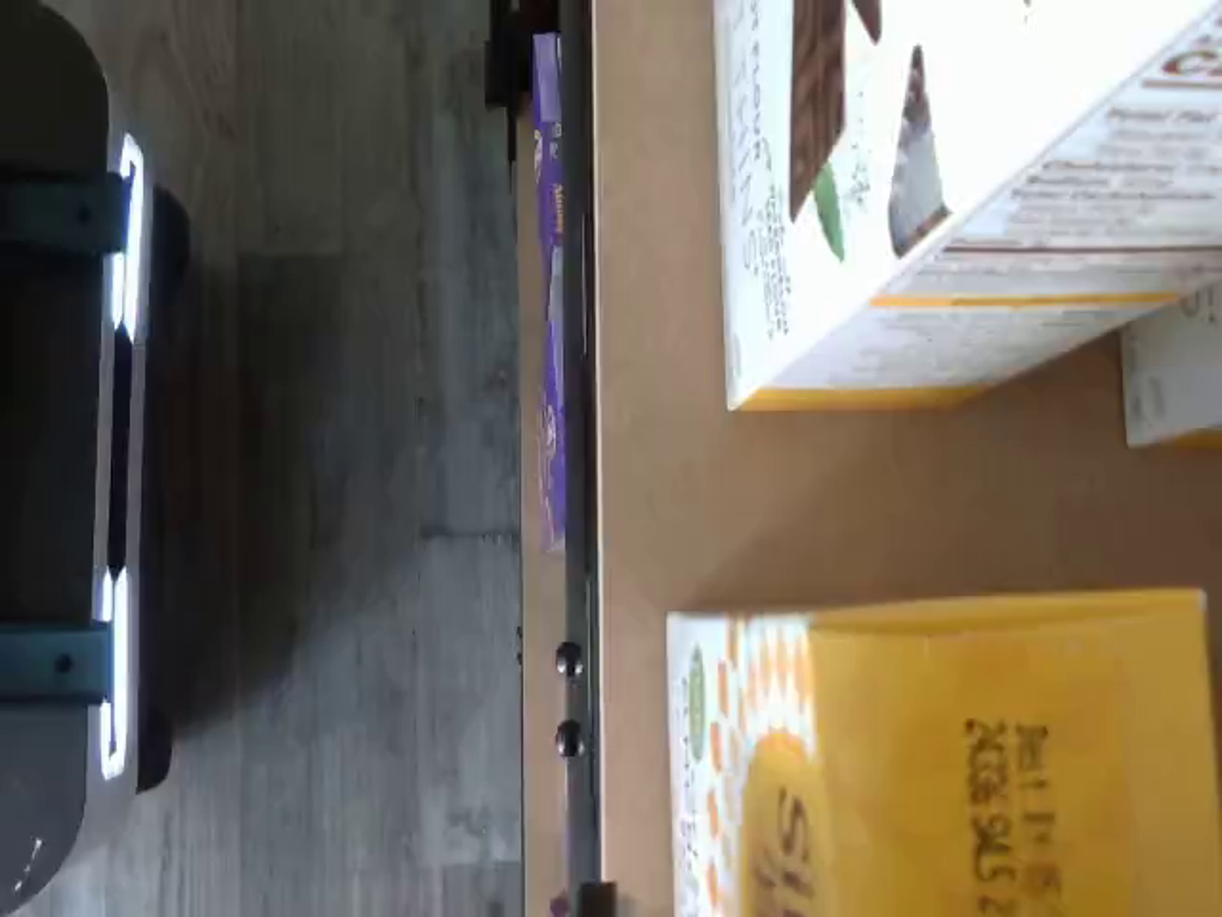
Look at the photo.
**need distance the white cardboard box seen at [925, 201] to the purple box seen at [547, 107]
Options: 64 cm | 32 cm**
64 cm

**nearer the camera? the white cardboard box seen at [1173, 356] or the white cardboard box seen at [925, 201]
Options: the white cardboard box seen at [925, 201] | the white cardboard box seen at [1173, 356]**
the white cardboard box seen at [925, 201]

